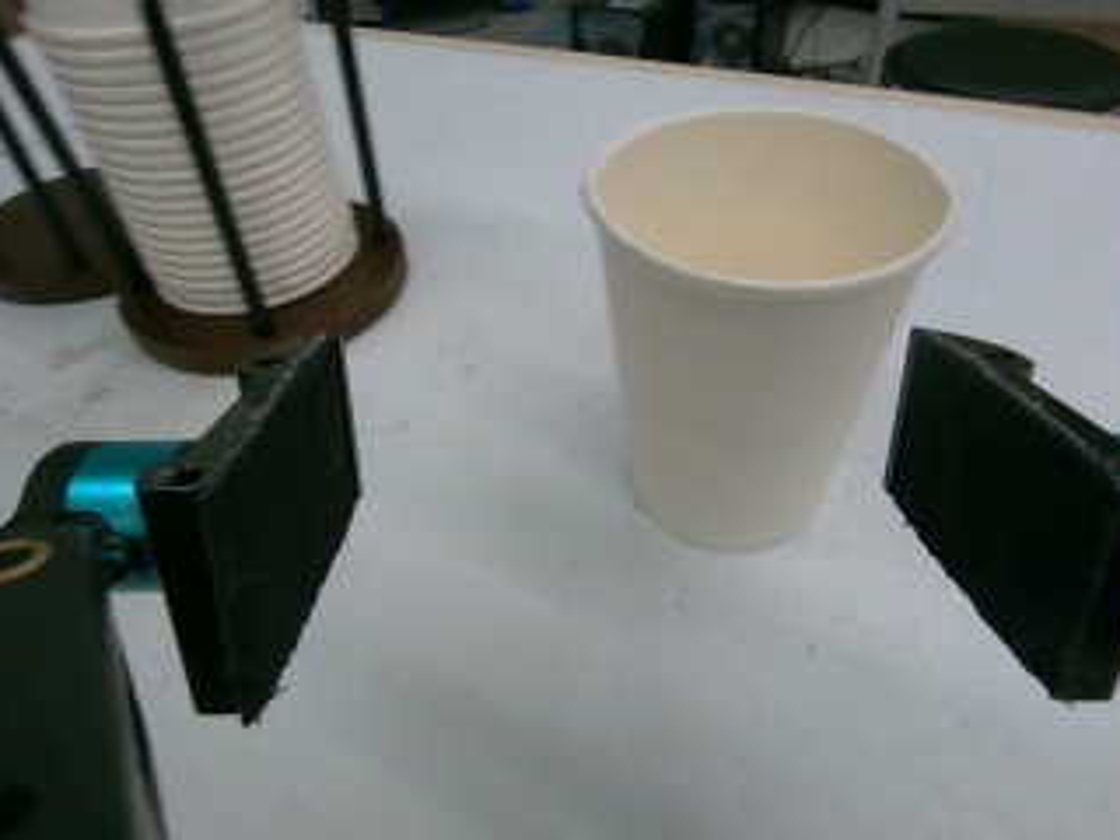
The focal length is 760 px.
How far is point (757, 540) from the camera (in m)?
0.19
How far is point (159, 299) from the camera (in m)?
0.28
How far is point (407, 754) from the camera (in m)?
0.16
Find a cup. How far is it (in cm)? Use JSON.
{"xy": [768, 323], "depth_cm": 14.0}
